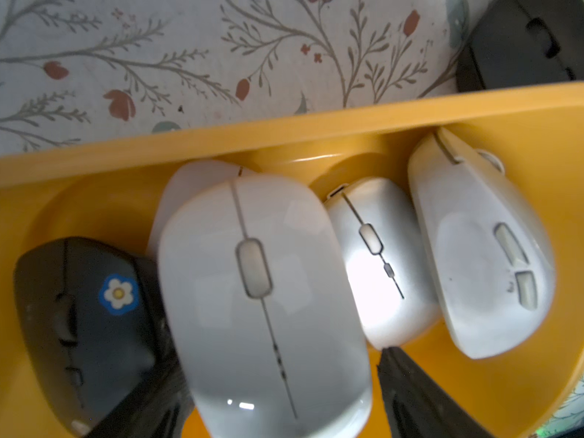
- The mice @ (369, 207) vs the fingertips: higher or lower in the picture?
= higher
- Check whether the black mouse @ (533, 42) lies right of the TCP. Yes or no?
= yes
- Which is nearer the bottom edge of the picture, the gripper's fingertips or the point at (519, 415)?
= the point at (519, 415)
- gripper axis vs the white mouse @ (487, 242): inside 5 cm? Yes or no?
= no
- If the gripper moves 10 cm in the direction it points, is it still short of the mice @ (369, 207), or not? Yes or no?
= no
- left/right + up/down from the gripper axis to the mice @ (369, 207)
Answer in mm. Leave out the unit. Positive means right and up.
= [42, 40]
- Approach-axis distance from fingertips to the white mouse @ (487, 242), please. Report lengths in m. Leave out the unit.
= 0.012
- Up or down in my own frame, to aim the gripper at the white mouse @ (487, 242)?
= up
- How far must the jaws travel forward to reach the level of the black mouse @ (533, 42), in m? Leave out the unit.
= 0.065
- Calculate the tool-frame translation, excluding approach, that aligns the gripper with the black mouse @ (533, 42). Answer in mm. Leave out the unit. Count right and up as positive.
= [108, 104]
